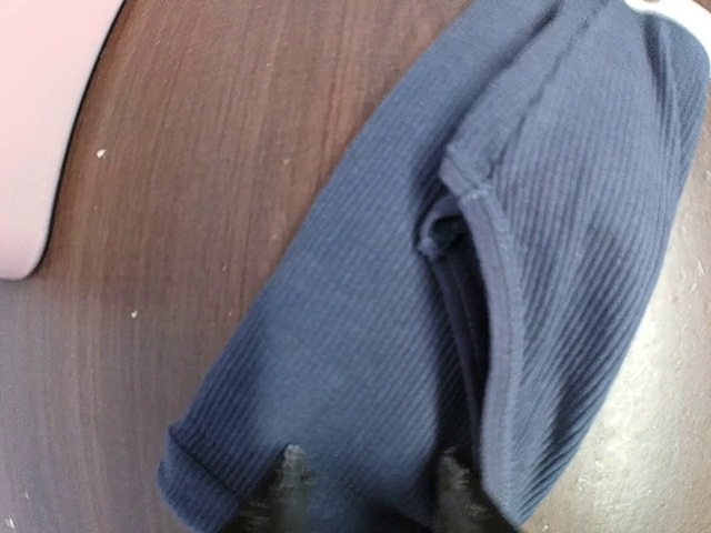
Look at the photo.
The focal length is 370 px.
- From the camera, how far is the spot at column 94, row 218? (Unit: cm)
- 13.1 cm
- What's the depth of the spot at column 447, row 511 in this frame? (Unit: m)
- 0.065 m
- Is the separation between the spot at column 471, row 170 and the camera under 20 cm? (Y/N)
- Y
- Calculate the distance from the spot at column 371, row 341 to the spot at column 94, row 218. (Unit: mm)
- 131 mm
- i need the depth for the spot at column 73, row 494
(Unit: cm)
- 12.2 cm
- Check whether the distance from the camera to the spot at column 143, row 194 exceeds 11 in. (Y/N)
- N
